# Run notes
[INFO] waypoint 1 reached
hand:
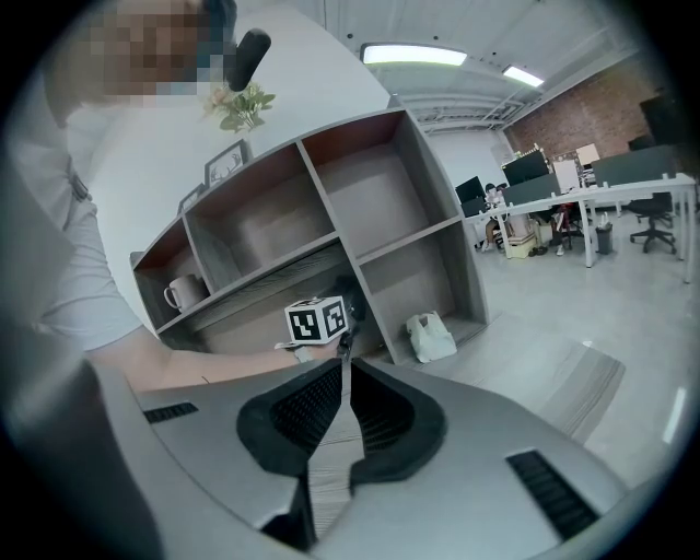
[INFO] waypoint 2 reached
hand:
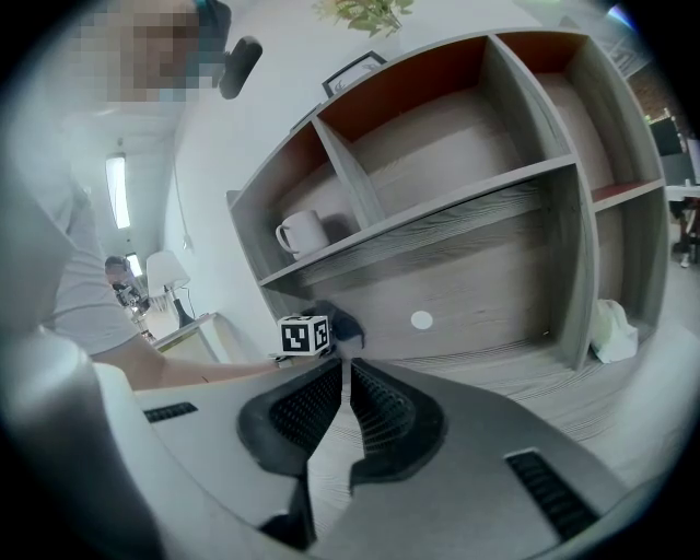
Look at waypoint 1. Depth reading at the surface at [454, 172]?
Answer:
103.2 in.
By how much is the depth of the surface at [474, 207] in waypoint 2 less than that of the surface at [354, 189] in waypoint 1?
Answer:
6.9 in.
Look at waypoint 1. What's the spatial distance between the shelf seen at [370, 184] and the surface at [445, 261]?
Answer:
12.0 in.
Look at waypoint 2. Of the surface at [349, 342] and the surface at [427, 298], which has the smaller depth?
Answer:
The surface at [427, 298].
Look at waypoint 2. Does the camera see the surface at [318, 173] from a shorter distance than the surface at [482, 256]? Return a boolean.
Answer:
False
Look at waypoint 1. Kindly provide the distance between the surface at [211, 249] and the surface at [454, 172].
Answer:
153.6 in.
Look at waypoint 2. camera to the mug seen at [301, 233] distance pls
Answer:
12.5 in.
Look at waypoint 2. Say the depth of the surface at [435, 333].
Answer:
13.9 in.
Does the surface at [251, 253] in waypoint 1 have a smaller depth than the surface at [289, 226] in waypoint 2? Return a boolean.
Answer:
False
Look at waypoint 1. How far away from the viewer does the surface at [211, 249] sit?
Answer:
13.3 in.
